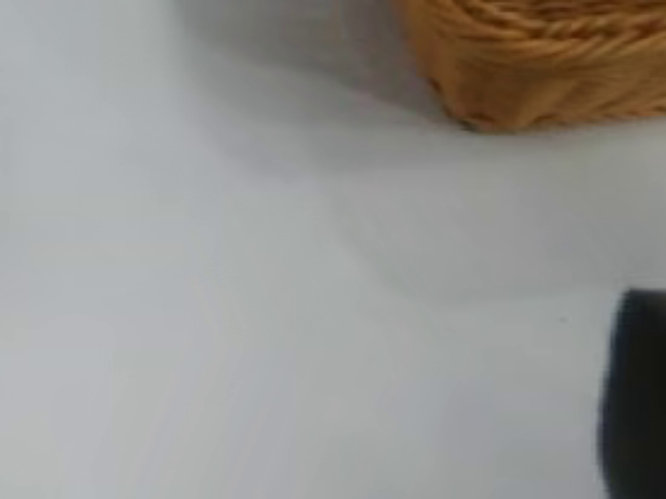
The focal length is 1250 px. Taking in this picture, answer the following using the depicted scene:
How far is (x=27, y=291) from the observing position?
16.30 inches

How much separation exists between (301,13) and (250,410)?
0.177 meters

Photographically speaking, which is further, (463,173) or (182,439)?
(463,173)

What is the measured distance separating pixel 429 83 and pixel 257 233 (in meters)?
0.092

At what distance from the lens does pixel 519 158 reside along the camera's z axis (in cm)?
47.9

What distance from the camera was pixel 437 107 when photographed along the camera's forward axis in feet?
1.597

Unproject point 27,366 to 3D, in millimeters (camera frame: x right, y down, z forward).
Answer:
(-98, 38, 400)

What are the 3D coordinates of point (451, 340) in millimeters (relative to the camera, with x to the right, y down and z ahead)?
(39, 30, 432)

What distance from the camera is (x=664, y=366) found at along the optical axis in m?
0.116

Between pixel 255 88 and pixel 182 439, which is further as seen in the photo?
pixel 255 88

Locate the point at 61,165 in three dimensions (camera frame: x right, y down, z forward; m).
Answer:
(-0.098, -0.030, 0.443)

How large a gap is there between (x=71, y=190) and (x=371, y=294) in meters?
0.112

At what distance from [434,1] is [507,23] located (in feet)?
0.088

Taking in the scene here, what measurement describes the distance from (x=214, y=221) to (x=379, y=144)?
0.240ft

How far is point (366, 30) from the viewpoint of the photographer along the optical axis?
504mm

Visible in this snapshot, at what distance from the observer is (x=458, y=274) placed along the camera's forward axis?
447mm

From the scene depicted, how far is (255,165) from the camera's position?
0.458 m

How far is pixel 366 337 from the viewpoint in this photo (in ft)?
1.402

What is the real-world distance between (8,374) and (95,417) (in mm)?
32

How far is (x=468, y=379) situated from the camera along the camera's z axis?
0.425m
